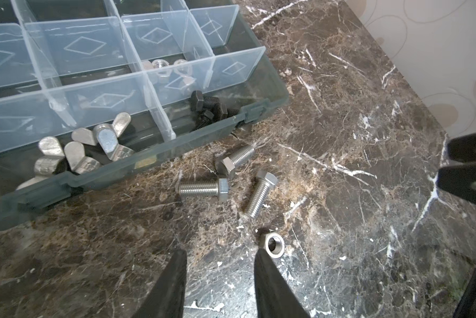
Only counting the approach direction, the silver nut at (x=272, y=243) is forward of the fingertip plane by 7.6 centimetres.
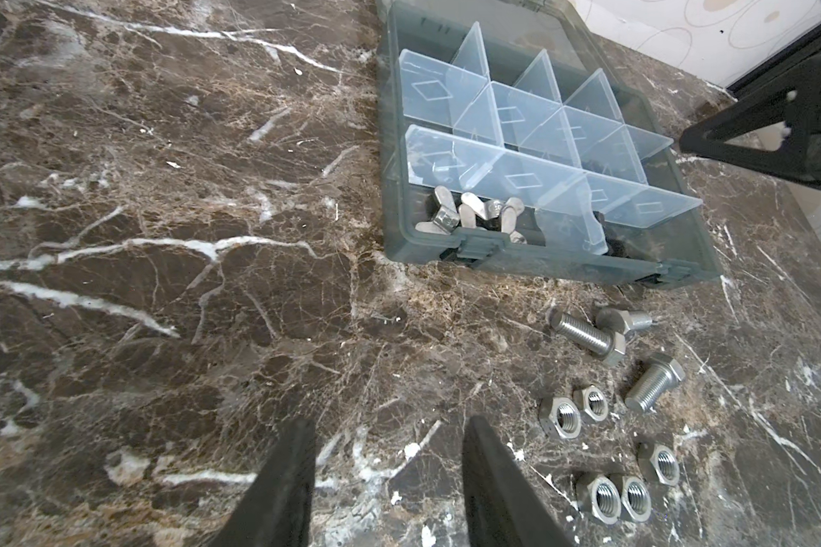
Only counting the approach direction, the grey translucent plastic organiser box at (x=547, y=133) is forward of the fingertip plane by 25.1 centimetres.
